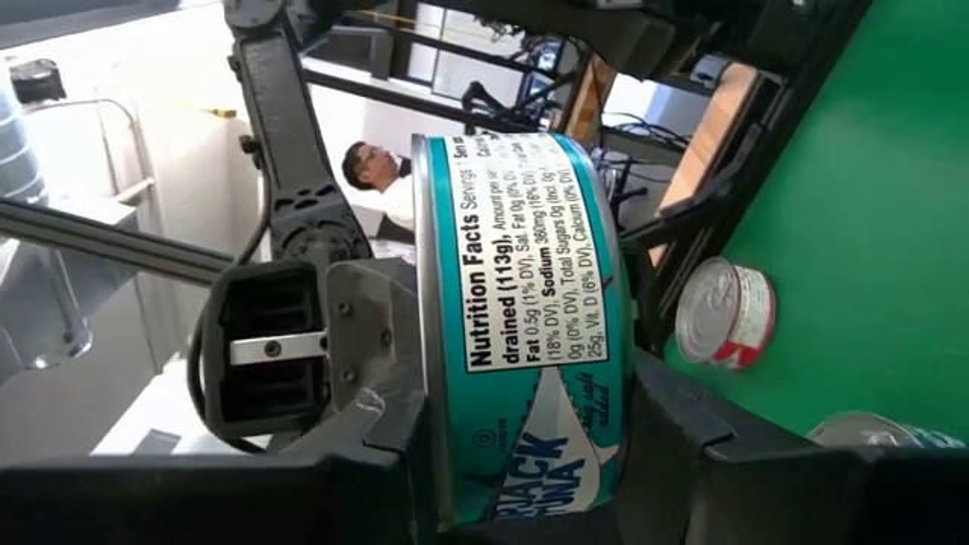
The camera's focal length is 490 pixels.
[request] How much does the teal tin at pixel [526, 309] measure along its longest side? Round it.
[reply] It comes to about 3 in.
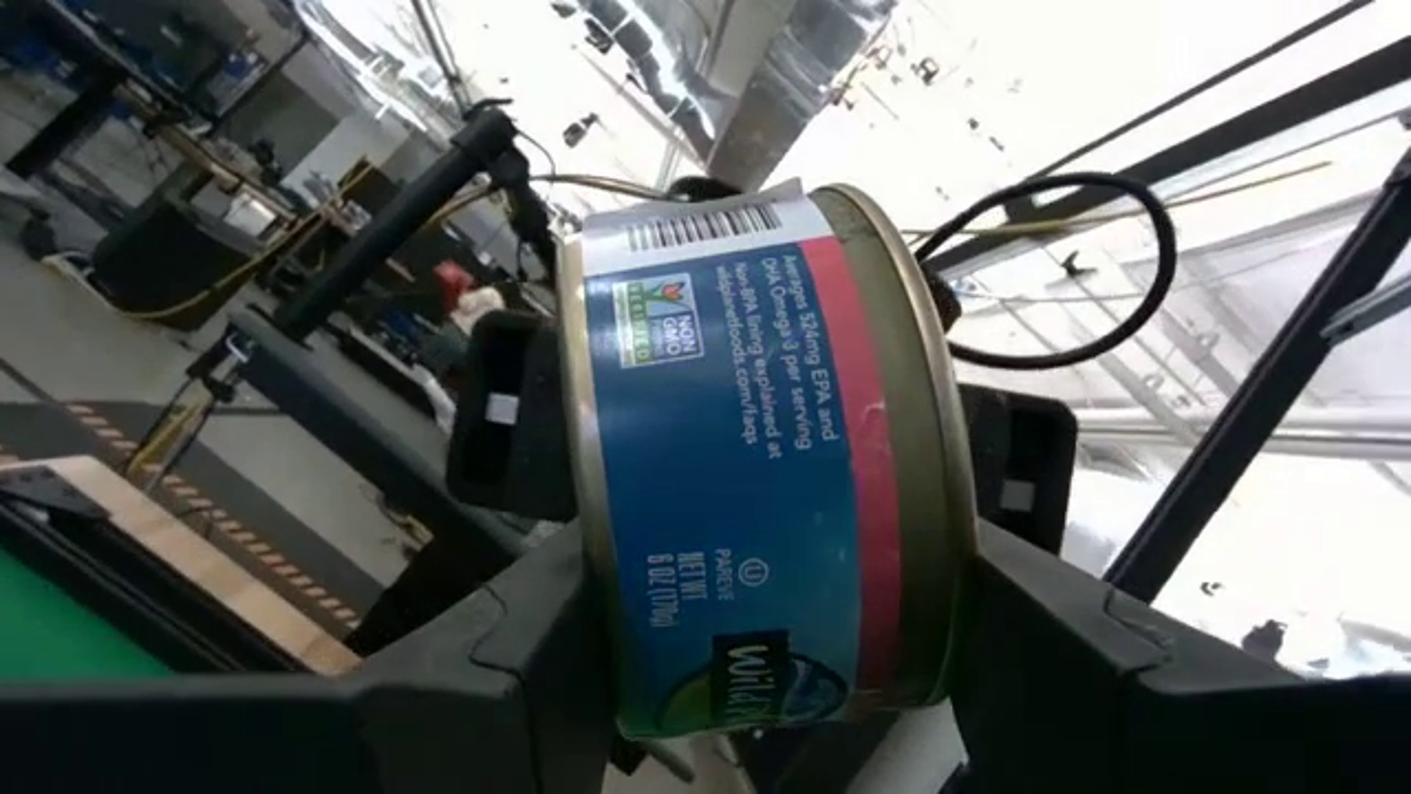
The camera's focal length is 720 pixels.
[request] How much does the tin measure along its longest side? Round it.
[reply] It comes to about 3 in.
